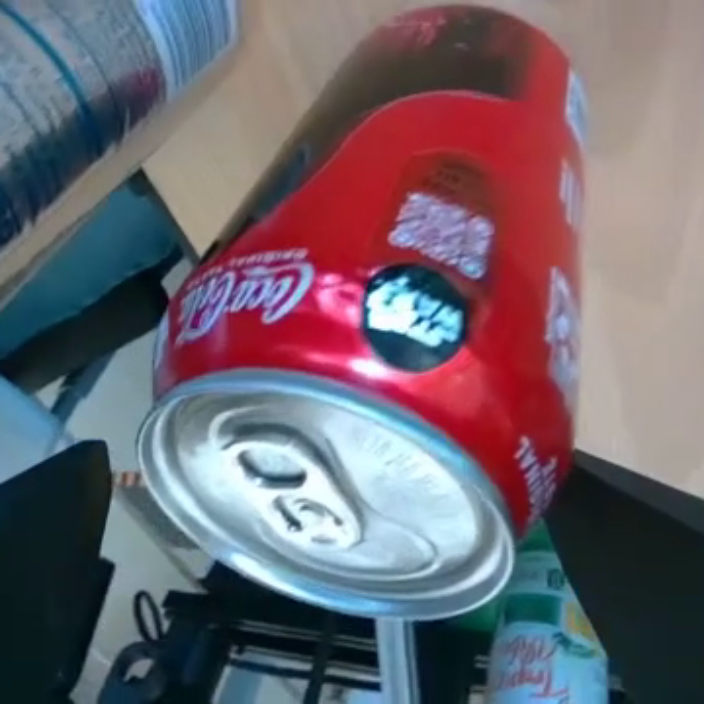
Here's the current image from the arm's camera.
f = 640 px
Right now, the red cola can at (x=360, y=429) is 31 millimetres from the gripper tips.
